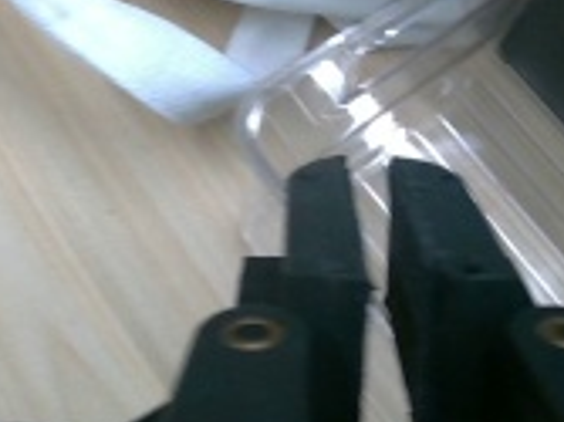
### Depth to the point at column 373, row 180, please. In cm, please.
~22.0 cm

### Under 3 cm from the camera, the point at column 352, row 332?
no

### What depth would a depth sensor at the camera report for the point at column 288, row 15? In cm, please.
~22.5 cm

